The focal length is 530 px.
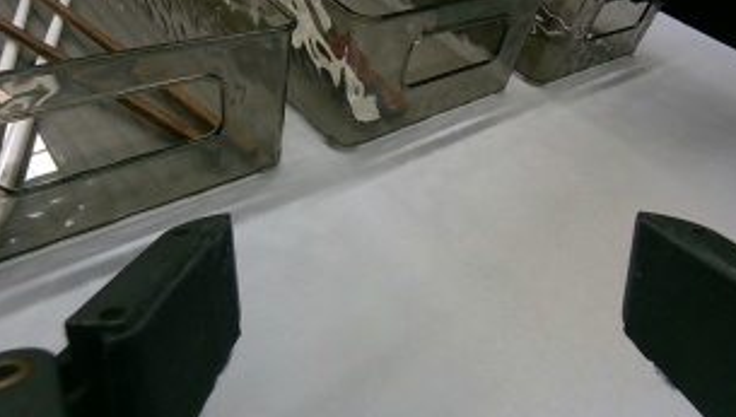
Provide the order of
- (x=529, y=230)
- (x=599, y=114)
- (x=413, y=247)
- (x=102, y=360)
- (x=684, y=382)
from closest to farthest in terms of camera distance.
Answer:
(x=102, y=360) < (x=684, y=382) < (x=413, y=247) < (x=529, y=230) < (x=599, y=114)

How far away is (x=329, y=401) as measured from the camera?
182 millimetres

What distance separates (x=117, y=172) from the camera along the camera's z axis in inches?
8.03

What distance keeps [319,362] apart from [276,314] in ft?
0.086

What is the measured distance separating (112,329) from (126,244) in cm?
16.6

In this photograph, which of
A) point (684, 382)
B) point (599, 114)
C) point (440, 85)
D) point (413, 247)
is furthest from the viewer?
point (599, 114)

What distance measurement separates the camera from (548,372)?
0.206 meters

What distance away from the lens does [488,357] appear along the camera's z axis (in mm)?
206

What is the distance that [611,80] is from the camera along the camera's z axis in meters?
0.405

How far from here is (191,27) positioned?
294 millimetres

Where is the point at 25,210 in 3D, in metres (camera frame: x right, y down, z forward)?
(-0.122, 0.001, 0.191)

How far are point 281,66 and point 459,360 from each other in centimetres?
14.0

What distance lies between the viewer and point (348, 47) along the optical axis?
0.783 ft

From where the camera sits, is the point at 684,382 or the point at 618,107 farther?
the point at 618,107

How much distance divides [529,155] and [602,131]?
7.3 centimetres

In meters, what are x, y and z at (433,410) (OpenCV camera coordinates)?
(0.023, 0.072, 0.186)

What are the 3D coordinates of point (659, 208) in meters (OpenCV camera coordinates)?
(0.170, 0.000, 0.297)

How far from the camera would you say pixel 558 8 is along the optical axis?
1.110ft

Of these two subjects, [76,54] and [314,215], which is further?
[76,54]

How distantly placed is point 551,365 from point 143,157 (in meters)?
0.181

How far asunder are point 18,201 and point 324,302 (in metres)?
0.115

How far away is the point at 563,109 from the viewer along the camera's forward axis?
35.8cm
